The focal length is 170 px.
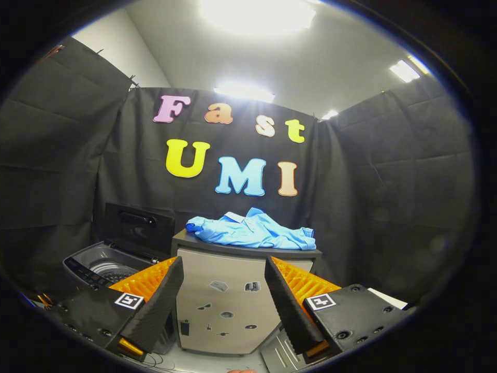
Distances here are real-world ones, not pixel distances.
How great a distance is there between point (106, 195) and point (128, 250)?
0.61 m

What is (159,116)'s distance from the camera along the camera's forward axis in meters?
1.08

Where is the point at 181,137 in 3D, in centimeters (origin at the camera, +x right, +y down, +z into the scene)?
(-49.6, -42.8, 115.3)

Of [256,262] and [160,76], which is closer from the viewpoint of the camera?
[256,262]

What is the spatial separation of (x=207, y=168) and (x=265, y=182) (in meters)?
0.43

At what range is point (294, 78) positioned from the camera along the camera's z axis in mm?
1870

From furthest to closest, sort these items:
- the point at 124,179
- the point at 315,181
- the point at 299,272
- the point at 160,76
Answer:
the point at 160,76 → the point at 315,181 → the point at 124,179 → the point at 299,272

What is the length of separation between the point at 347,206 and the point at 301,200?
1.244 ft

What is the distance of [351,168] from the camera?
101.2 cm

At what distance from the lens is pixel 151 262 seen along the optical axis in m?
0.50

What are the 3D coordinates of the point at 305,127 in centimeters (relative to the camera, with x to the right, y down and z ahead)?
(53.9, -61.6, 142.8)

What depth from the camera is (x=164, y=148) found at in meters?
1.10

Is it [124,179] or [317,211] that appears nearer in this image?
[124,179]

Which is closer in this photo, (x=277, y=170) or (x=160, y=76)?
(x=277, y=170)

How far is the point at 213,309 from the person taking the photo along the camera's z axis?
0.35 m

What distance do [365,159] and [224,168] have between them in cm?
99.2

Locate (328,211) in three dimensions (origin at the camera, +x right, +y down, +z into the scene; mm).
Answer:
(578, 192, 1104)

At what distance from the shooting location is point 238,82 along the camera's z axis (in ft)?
6.92

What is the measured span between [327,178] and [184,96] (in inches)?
53.97

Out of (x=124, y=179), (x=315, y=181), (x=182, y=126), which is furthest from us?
(x=315, y=181)

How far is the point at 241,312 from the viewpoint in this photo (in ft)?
1.18

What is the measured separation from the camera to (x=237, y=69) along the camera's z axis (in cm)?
181.9

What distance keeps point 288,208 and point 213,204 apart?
553 millimetres
